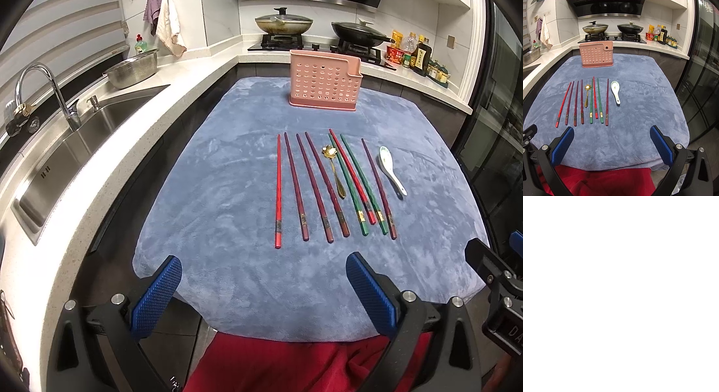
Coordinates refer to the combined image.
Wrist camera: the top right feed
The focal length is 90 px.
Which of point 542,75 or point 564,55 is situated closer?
point 542,75

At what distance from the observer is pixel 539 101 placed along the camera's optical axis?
317 mm

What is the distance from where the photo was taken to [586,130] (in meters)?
0.258

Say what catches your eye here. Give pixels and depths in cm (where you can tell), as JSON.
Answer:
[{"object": "white ceramic spoon", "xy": [616, 93], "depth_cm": 36.4}, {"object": "glass door", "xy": [710, 75]}, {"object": "blue cloth", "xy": [642, 113], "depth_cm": 31.4}, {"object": "gold spoon", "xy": [586, 103], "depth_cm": 32.8}, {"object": "pink perforated utensil holder", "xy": [596, 55], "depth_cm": 46.8}]

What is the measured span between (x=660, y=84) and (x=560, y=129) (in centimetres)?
47.6

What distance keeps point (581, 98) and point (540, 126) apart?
0.676 feet

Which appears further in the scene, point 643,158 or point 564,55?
point 564,55

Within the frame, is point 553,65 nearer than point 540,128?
No

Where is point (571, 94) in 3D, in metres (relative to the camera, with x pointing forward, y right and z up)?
(0.358, -0.209, 0.019)

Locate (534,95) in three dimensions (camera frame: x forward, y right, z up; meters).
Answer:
(0.367, -0.499, 0.020)

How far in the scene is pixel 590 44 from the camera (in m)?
0.410

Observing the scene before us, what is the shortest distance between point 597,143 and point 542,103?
315 mm

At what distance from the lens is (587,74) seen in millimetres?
465

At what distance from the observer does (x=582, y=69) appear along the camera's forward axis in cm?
50.2

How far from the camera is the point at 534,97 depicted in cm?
36.9

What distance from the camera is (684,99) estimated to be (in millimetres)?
1104

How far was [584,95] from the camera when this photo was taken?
0.356 metres

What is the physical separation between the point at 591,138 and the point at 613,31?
1429mm
